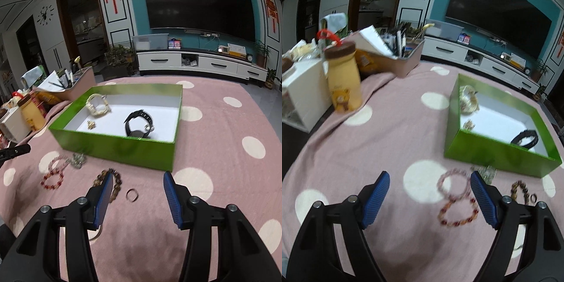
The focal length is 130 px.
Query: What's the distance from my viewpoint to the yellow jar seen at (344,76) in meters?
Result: 0.188 metres
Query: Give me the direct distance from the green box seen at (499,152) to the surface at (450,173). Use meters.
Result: 0.085 metres
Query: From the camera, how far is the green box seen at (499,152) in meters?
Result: 0.183 metres
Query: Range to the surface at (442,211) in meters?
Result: 0.167 metres
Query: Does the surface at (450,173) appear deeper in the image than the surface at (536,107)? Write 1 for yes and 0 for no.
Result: 0
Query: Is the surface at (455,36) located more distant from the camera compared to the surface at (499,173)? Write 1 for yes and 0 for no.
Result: 1
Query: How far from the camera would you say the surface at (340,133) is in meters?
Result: 0.213 metres
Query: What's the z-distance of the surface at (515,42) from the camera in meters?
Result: 1.243 metres
